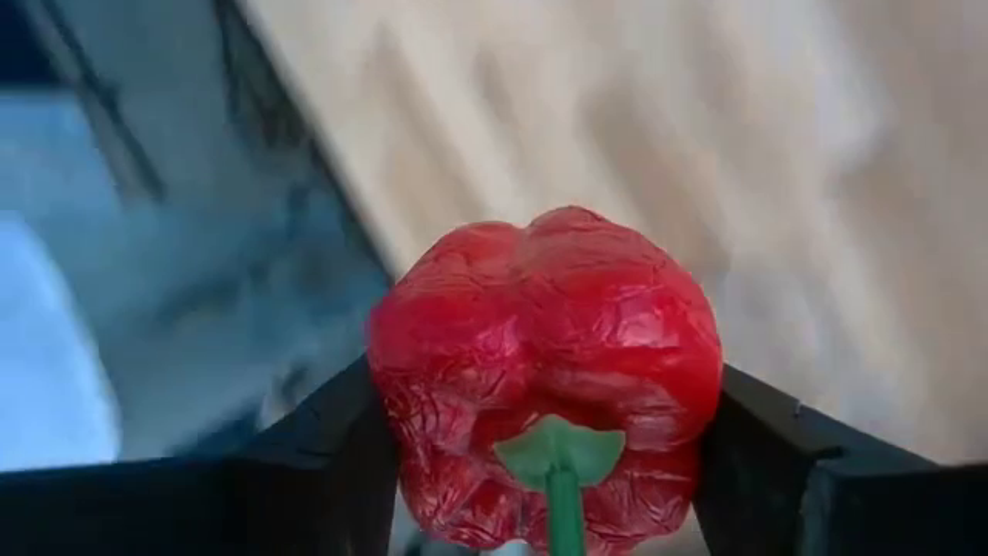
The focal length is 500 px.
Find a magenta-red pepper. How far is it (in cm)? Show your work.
Location: (550, 363)
Edges: (374, 381), (720, 381)
Span in pixels = 720 − 374 = 346 px
Actual span ≈ 5.4 cm
Distance = focal length × actual span ÷ span in pixels = 500 × 5.4 ÷ 346 = 7.8 cm
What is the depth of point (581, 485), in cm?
7.8
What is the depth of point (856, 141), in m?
0.25
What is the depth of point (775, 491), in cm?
6.5
